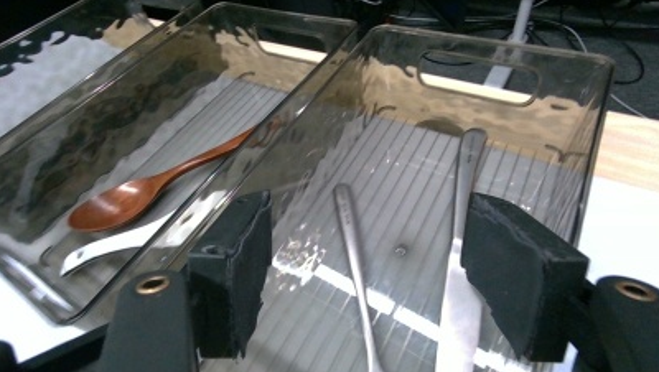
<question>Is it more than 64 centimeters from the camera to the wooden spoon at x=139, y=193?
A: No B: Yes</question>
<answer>A</answer>
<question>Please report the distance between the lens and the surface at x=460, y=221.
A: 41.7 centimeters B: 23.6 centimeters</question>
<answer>B</answer>
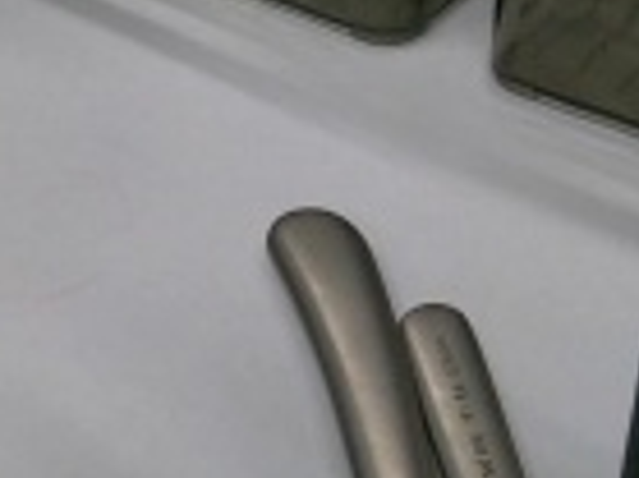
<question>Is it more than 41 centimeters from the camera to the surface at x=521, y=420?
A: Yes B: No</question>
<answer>B</answer>
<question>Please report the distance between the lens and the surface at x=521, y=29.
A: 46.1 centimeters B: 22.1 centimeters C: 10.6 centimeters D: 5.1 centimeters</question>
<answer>B</answer>
